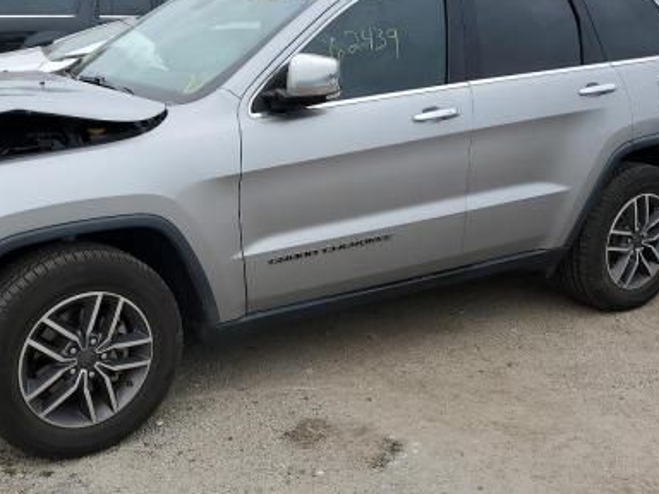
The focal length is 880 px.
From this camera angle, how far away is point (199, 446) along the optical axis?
3.49m

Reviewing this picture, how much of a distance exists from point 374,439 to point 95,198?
4.84 ft

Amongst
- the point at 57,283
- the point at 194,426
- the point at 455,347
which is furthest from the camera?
the point at 455,347

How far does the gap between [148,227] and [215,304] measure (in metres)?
0.46

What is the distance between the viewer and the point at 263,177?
138 inches

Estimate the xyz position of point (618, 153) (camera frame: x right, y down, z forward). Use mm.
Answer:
(1457, -476, 4639)

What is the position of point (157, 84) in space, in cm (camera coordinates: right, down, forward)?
(-75, -71, 379)

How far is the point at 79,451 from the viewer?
3.30 m

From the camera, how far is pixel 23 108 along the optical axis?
10.2 feet

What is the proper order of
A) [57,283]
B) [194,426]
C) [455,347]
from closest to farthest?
[57,283]
[194,426]
[455,347]

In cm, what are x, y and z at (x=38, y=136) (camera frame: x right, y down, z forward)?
(-113, -43, 333)

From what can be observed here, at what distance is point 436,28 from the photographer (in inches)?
162

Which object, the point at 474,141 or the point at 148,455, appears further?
the point at 474,141

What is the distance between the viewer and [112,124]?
3.33 m

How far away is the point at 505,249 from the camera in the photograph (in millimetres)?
4445

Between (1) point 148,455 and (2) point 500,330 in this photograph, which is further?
(2) point 500,330

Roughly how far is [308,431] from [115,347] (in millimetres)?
884

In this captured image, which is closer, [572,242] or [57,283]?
[57,283]

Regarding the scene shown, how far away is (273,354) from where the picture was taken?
4352 mm

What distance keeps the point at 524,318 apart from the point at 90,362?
2584mm

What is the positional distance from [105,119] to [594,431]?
2335 millimetres

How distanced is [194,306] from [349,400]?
0.83 meters

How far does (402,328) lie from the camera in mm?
4733
